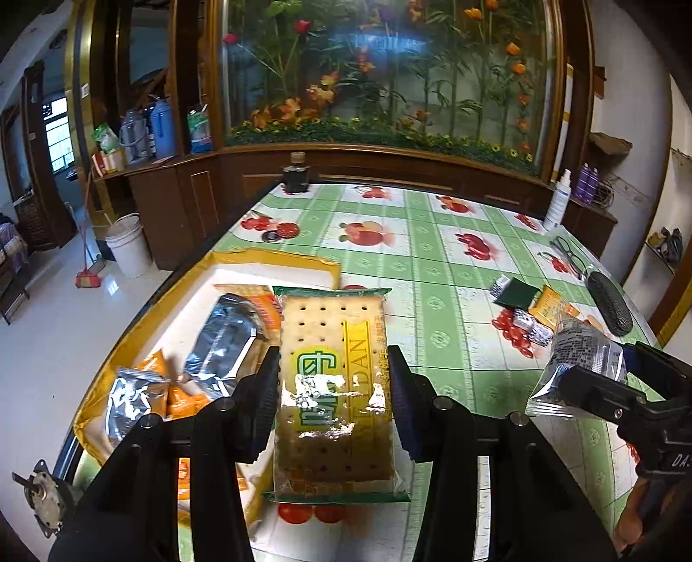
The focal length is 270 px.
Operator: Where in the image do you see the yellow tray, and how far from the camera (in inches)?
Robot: 302,261, 12 inches
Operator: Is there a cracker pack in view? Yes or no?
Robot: yes
